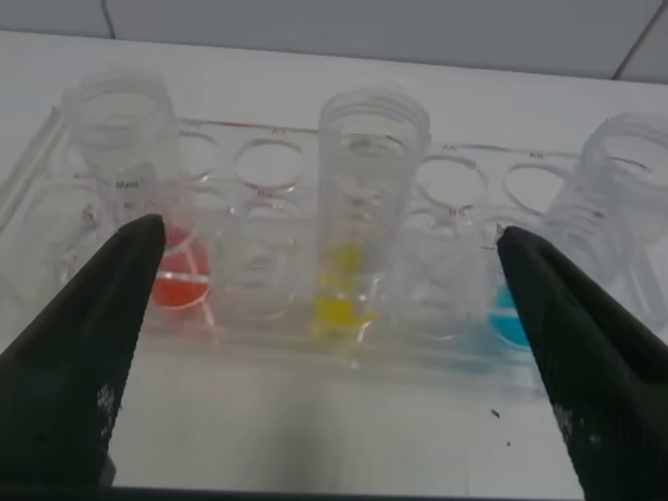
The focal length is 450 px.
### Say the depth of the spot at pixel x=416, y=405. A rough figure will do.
0.20 m

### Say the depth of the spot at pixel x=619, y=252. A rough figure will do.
0.15 m

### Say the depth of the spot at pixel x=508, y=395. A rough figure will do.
0.21 m

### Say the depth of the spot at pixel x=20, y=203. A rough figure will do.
0.26 m

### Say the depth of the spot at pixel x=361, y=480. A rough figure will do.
0.18 m

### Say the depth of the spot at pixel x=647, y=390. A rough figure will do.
0.08 m

